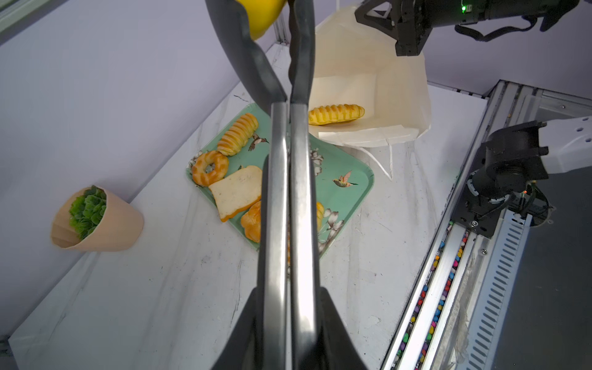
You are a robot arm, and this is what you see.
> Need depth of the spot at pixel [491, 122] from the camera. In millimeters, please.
about 509 mm
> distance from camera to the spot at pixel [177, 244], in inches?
about 20.6 in
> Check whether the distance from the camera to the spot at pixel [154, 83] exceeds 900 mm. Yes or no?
no
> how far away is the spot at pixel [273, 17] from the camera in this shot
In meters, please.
about 0.108 m
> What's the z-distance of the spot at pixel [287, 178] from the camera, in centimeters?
about 7.7 cm
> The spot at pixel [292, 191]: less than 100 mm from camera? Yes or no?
yes
